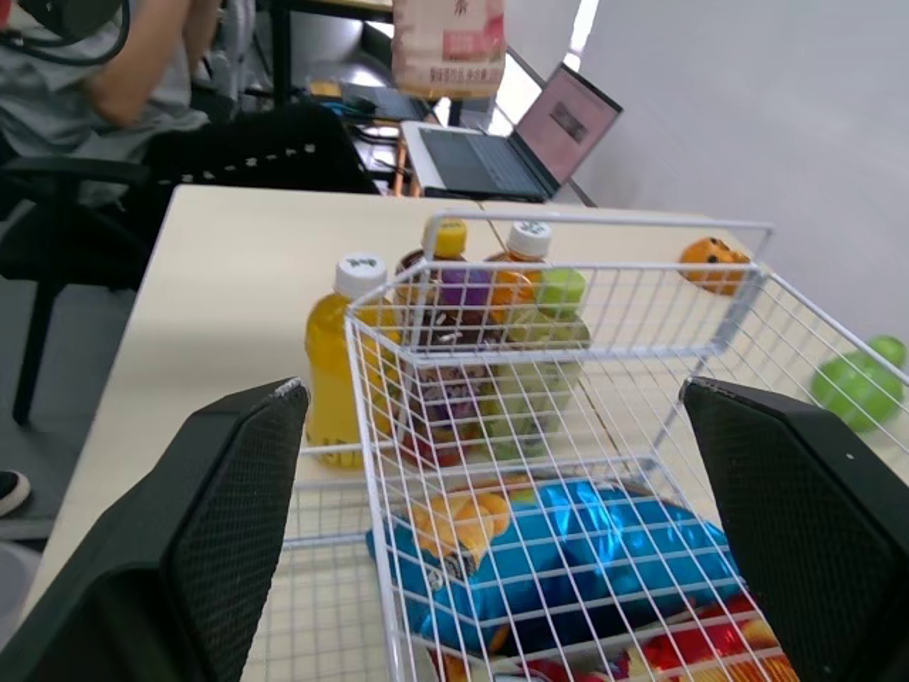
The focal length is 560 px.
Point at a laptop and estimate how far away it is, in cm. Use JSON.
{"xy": [526, 166], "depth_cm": 116.3}
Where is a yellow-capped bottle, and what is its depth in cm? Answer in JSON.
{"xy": [361, 273], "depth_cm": 33.4}
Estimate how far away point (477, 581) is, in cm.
25.8
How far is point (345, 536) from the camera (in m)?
0.366
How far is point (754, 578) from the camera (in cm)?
8.1
